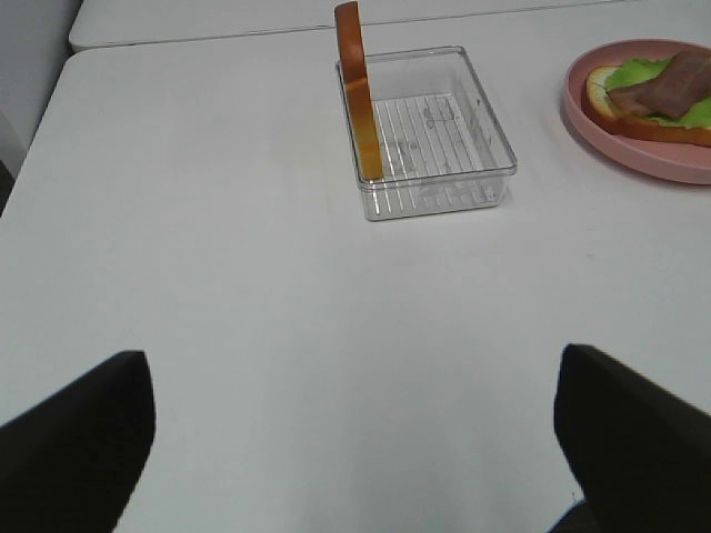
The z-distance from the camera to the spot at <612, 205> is 49 centimetres.
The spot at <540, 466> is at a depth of 34 centimetres.
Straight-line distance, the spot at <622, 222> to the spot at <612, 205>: 2 centimetres.
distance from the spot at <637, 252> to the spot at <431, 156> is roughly 20 centimetres
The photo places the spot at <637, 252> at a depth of 45 centimetres.
